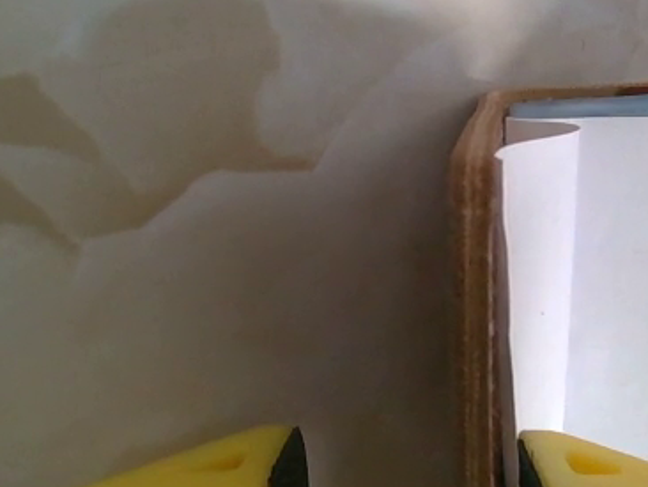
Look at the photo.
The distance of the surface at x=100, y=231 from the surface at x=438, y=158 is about 6 centimeters.
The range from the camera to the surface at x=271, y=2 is 9 centimeters.
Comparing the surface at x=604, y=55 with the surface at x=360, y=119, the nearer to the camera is the surface at x=360, y=119.
